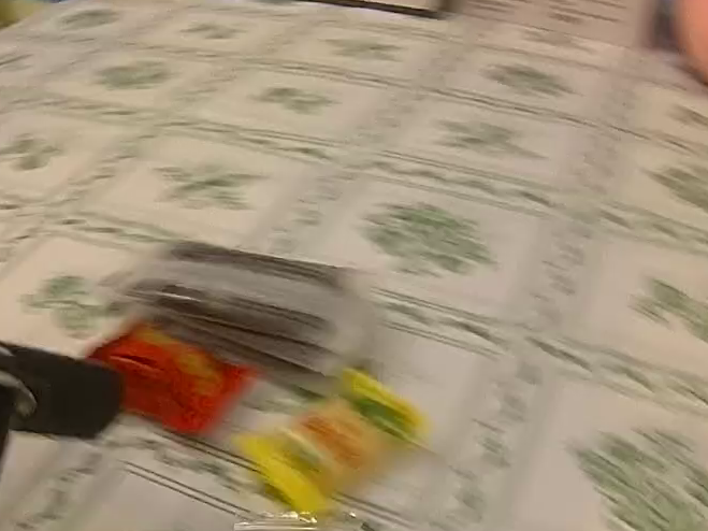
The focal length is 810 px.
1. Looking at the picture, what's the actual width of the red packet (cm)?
Probably around 2.5 centimeters.
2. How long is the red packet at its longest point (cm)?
4.2 centimeters end to end.
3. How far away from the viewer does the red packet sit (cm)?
Depth: 22.3 centimeters.
